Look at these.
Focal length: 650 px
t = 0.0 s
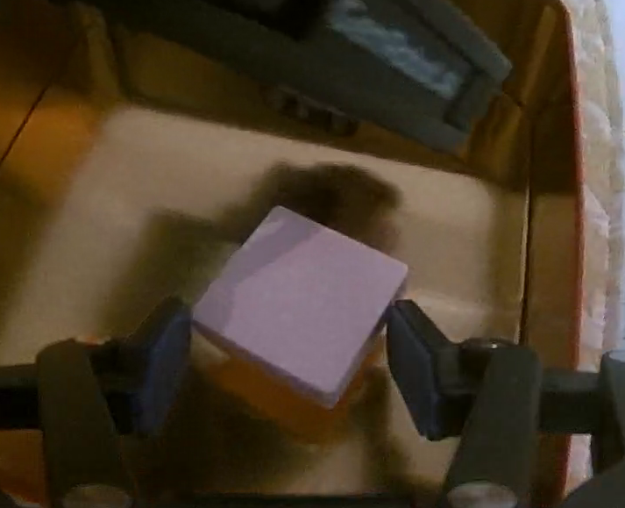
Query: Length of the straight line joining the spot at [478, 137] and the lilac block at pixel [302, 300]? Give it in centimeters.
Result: 11.7
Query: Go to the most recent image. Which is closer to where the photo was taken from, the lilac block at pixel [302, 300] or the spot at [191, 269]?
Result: lilac block at pixel [302, 300]
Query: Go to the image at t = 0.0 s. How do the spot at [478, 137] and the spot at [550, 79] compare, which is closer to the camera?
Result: spot at [550, 79]
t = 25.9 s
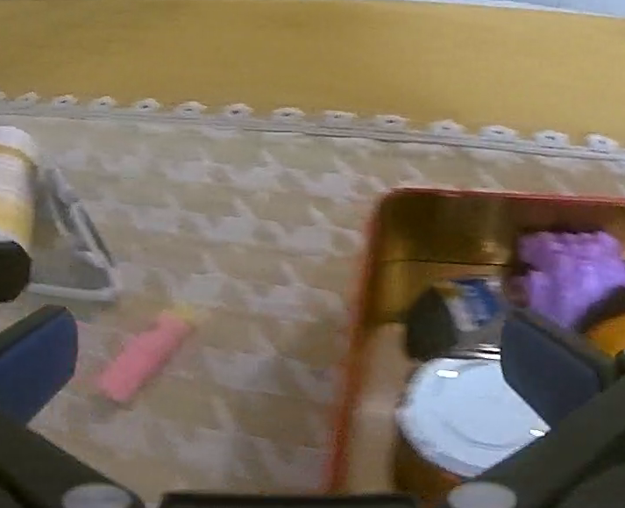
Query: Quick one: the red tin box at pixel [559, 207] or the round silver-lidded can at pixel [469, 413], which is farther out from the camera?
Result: red tin box
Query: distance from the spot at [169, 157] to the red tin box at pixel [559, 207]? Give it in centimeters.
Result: 24.3
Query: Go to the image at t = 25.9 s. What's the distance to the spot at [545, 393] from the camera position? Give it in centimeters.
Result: 11.1
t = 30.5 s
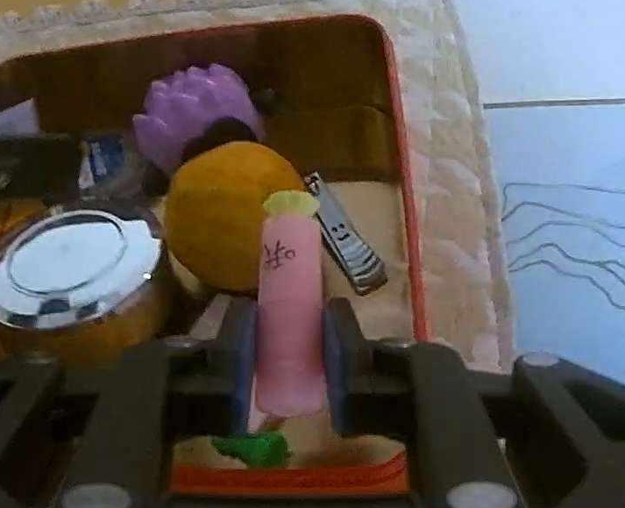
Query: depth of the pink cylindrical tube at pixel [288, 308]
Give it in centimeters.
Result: 14.1
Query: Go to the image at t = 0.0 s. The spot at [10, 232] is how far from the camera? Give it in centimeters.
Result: 20.6
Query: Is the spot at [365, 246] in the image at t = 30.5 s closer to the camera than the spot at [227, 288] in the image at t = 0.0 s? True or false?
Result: False.
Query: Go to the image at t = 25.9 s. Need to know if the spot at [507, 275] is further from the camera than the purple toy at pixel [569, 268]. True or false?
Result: True.
